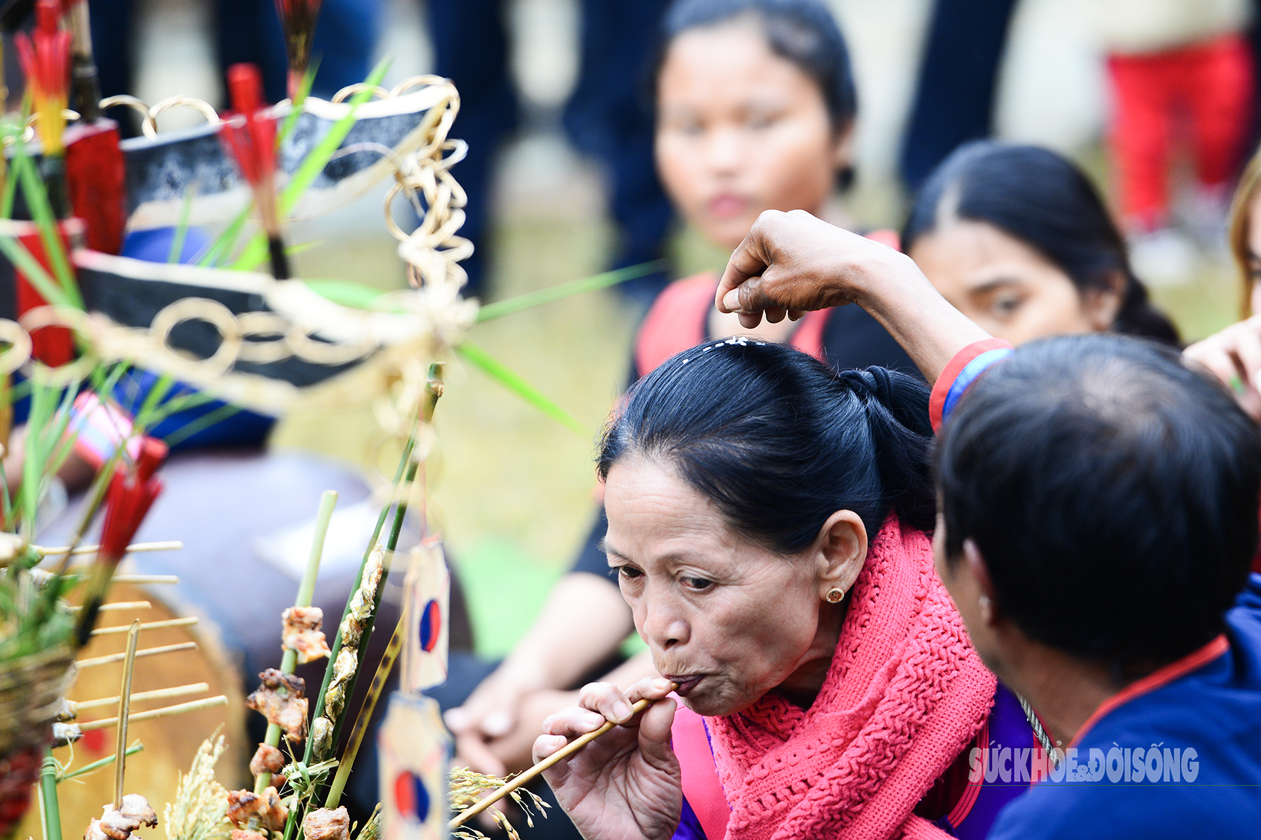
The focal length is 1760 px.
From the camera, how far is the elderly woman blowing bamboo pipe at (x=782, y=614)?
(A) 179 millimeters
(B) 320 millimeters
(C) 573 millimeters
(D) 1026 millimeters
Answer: (D) 1026 millimeters
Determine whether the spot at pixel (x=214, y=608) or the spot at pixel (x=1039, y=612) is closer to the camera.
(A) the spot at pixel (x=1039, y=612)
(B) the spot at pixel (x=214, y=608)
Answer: (A) the spot at pixel (x=1039, y=612)
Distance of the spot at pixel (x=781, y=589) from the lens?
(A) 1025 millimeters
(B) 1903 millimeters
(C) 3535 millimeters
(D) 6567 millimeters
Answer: (A) 1025 millimeters
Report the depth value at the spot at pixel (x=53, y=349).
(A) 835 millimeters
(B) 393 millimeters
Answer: (A) 835 millimeters
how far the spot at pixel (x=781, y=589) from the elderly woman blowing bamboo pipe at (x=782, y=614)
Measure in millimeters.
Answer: 15 millimeters.
